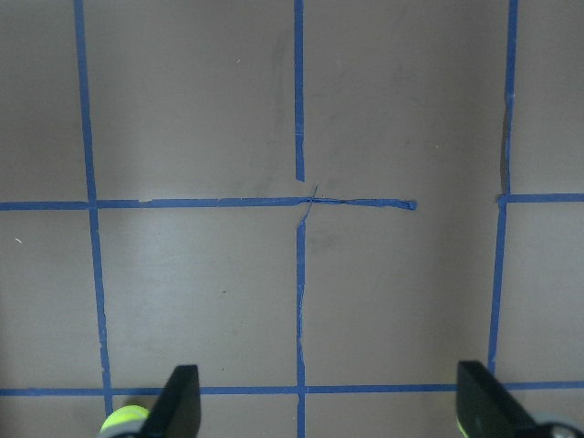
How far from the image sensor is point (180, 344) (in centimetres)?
51.6

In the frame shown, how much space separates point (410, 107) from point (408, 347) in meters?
0.286

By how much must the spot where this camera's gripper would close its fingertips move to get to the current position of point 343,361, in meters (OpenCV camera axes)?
(0.050, 0.116, 0.360)

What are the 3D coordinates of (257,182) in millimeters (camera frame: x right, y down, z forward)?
(-41, -45, 490)

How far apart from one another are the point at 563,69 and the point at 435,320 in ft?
1.055

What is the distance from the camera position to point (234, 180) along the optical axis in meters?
0.489

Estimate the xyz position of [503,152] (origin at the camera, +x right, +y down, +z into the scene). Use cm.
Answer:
(24.1, -7.8, 48.6)

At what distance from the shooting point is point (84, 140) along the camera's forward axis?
48.2 centimetres

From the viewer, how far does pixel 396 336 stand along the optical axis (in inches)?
20.32

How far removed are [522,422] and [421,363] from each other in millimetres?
441

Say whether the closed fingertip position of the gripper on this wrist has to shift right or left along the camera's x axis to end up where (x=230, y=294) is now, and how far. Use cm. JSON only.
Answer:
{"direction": "left", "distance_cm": 8.7}

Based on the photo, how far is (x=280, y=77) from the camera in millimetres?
474

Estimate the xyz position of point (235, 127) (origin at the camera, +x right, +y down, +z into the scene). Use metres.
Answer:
(-0.065, -0.106, 0.481)

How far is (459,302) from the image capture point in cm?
51.0

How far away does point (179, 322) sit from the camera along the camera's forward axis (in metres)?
0.512

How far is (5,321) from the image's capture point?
1.675ft

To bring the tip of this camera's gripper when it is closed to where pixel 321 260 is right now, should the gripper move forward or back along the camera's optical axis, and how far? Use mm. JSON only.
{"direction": "forward", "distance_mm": 342}

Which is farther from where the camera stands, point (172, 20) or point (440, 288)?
point (440, 288)

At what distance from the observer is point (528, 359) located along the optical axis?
0.521 metres

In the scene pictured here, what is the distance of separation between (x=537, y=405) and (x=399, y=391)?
177 millimetres

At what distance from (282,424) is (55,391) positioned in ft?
0.934

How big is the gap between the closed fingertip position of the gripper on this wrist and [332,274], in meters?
0.346

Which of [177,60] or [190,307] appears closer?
[177,60]

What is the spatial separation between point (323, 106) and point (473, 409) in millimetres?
395

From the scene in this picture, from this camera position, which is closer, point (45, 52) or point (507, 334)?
point (45, 52)
